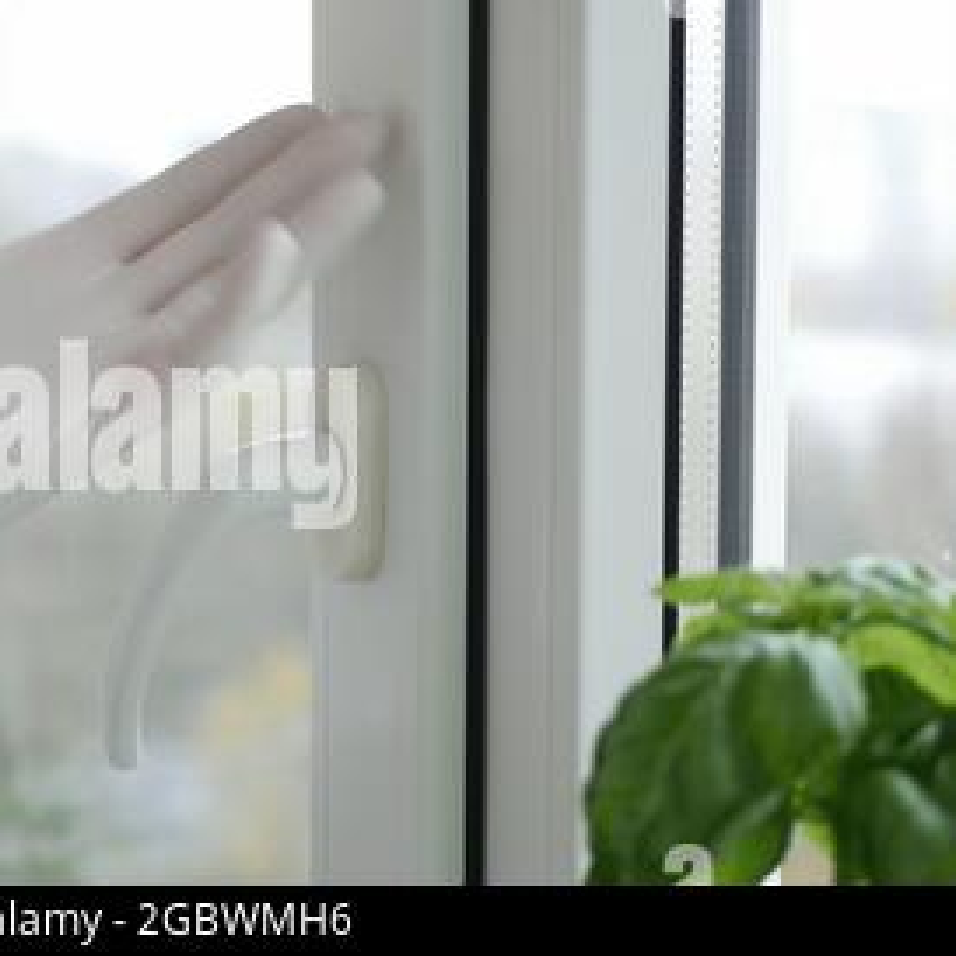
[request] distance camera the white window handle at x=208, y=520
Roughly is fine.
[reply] 79 centimeters.
